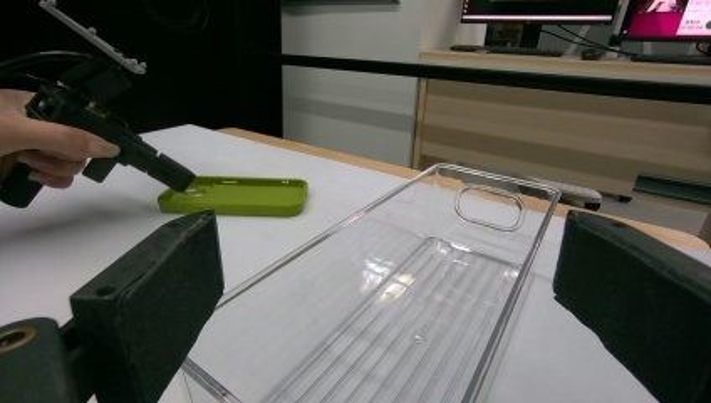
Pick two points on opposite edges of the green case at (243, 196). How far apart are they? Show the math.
True size ≈ 15.1 cm
Endpoints: (161, 194), (304, 198)
Apparent size = sqrt((304 - 161)^2 + (198 - 194)^2) = 143 px
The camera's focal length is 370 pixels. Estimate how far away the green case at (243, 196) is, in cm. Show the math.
Depth = focal length * true size / apparent size = 370 * 15.1 / 143 = 39.1 cm
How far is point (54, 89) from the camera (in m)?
0.298
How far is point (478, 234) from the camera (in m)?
0.310
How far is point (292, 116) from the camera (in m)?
1.879
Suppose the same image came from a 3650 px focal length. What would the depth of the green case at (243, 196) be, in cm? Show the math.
Depth = focal length * true size / apparent size = 3650 * 15.1 / 143 = 385.4 cm
